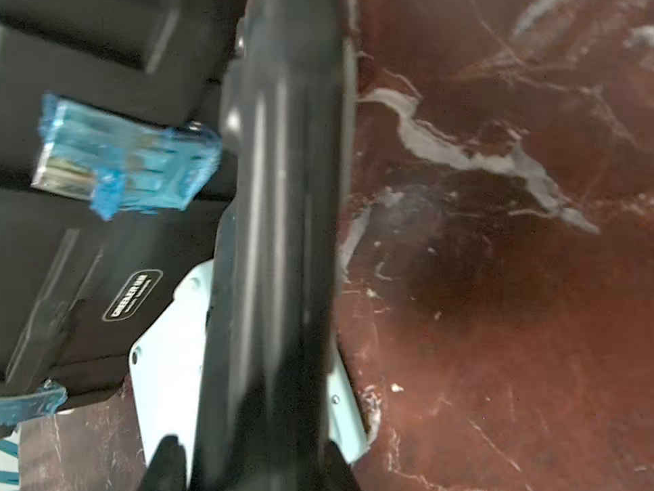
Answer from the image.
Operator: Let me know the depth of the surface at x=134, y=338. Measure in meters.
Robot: Roughly 0.339m.
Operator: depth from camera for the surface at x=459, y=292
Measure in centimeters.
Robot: 19.8cm from the camera.
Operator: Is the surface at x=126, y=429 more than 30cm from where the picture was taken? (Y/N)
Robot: Y
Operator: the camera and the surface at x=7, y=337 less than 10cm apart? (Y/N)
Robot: N
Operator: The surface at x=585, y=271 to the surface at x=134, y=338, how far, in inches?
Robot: Just about 11.6in.
